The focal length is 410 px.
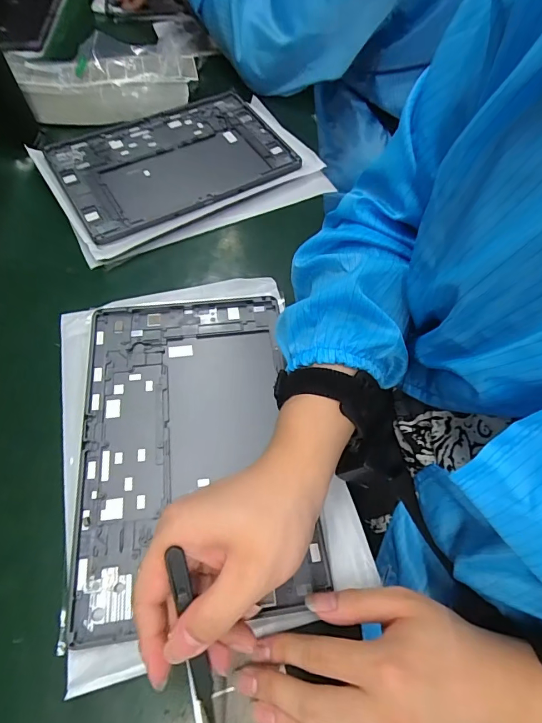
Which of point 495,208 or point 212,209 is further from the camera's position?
point 212,209

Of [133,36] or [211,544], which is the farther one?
[133,36]

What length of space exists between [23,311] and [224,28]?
49.6 cm

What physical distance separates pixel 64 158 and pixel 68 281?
18.2cm

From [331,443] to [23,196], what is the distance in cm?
44.4

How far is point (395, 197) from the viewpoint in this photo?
0.293 meters

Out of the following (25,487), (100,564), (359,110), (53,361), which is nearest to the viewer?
(100,564)

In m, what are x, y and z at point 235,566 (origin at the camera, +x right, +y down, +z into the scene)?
(-0.018, 0.104, 0.210)

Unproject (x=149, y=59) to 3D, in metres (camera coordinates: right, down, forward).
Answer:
(-0.162, -0.402, 0.550)

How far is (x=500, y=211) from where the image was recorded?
0.635 feet

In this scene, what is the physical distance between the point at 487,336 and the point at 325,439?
0.108 metres

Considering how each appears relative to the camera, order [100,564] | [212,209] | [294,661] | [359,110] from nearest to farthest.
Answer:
[294,661] < [100,564] < [212,209] < [359,110]

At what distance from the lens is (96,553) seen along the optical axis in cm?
27.8

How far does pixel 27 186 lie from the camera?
1.527ft

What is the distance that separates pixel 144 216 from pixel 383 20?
0.447 m

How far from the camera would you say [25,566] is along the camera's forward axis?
27.8 cm

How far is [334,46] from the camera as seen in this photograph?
549 millimetres

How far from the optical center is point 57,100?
0.516 meters

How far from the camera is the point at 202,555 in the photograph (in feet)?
0.708

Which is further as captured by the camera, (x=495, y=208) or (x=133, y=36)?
(x=133, y=36)

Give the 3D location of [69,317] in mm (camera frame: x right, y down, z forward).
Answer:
(-186, -41, 380)

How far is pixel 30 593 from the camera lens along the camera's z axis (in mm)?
271

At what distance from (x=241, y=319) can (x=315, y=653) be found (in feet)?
0.851
